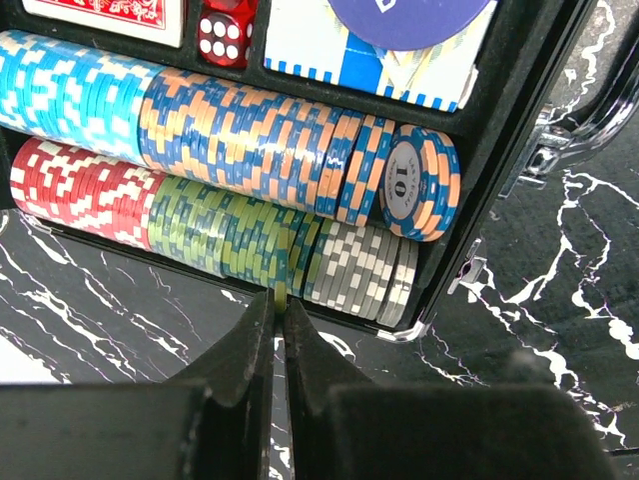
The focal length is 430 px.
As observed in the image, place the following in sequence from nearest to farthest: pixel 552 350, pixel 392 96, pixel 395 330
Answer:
1. pixel 392 96
2. pixel 395 330
3. pixel 552 350

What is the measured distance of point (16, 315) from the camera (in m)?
0.331

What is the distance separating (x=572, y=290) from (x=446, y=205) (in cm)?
10.0

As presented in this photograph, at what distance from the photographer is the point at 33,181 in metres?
0.175

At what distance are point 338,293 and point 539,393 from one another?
137 mm

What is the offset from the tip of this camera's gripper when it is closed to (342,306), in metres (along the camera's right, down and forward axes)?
(0.023, 0.007, 0.026)

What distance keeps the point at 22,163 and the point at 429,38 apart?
0.552 feet

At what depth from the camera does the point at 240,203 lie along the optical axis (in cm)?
17.2

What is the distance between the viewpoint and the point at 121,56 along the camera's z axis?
0.508ft

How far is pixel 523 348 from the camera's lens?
0.751 ft

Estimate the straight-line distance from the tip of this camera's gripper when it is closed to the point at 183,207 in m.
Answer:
0.058

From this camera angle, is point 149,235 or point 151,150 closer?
point 151,150

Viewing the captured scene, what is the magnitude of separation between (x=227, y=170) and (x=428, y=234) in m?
0.073

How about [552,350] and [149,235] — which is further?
[552,350]

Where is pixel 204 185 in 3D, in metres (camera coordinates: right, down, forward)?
(-0.048, -0.022, 0.175)

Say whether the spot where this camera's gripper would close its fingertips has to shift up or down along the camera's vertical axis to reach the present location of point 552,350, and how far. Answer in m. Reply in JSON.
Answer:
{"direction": "down", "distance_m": 0.036}

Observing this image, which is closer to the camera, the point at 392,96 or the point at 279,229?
the point at 392,96

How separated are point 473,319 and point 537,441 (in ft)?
0.671

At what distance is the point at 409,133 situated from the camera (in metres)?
0.150

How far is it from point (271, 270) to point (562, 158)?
0.108 metres

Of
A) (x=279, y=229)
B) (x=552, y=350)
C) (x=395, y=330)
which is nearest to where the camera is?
(x=279, y=229)

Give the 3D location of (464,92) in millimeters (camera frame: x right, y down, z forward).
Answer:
(45, -46, 137)

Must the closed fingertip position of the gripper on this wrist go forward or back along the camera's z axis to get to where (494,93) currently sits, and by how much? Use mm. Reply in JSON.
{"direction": "back", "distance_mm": 21}

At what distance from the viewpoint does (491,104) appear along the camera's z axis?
128 millimetres

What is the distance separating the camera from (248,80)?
0.496 ft

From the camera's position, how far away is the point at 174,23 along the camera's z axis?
0.146 meters

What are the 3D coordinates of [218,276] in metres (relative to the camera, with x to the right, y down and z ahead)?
(-0.048, 0.017, 0.200)
